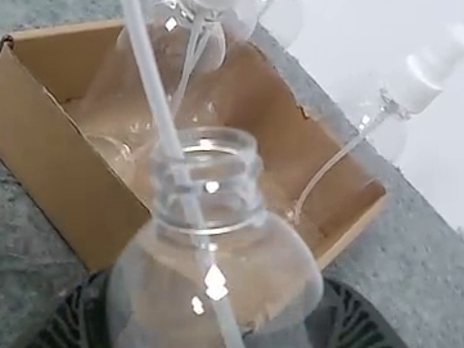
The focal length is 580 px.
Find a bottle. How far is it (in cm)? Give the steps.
Location: (243, 260)
Edges: (107, 301), (319, 301)
Apparent size = 319 - 107 = 212 px
Actual size ~ 4.3 cm
Distance from the camera = focal length * actual size / apparent size = 580 * 4.3 / 212 = 11.8 cm
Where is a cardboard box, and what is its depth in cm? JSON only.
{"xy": [297, 150], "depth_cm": 34.5}
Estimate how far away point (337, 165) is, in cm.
32.2
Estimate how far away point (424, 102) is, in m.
0.264
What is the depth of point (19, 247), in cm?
23.7
